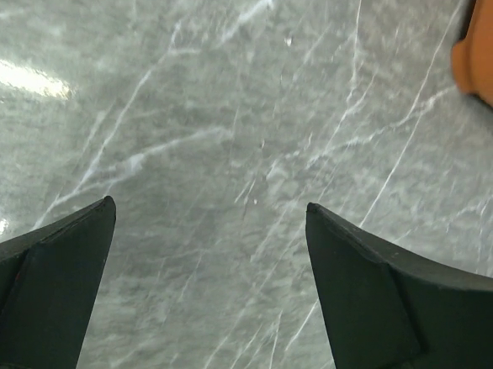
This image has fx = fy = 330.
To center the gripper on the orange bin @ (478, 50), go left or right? Pretty sure it's right.
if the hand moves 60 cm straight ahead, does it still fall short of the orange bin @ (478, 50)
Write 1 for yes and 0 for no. 0
